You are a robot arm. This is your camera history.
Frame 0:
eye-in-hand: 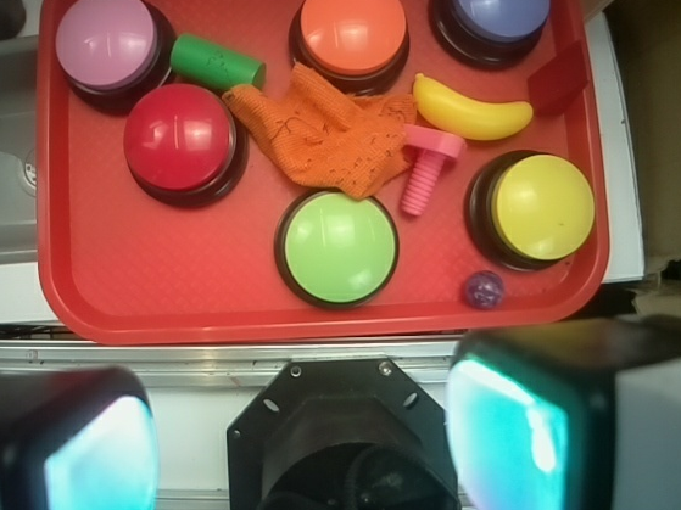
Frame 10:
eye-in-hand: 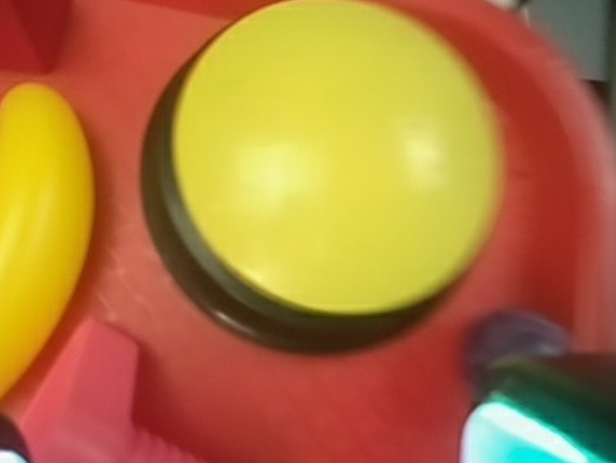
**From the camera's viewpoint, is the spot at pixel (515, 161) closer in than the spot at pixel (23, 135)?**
no

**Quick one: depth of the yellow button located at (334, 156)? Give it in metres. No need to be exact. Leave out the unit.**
0.12

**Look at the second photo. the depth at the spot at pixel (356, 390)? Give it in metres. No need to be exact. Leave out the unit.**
0.14

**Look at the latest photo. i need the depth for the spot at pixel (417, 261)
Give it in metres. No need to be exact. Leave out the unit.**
0.12

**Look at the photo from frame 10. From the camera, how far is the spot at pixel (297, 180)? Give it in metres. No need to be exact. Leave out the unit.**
0.12

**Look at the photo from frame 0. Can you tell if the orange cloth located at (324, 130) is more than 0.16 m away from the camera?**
yes

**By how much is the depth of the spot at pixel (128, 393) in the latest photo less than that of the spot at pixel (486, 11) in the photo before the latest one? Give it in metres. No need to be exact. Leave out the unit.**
0.16

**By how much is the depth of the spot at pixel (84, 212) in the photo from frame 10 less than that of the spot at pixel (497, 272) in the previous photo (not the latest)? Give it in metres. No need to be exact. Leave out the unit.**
0.17

